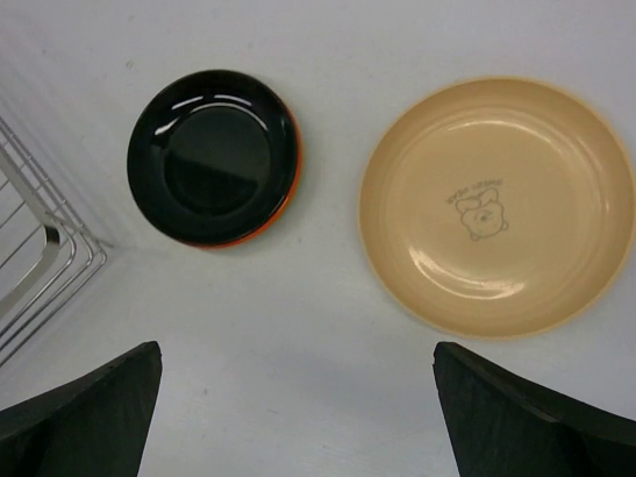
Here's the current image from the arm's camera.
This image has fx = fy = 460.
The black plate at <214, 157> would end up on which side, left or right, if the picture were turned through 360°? left
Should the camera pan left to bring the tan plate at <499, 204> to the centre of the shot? no
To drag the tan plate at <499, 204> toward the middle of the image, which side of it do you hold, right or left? left
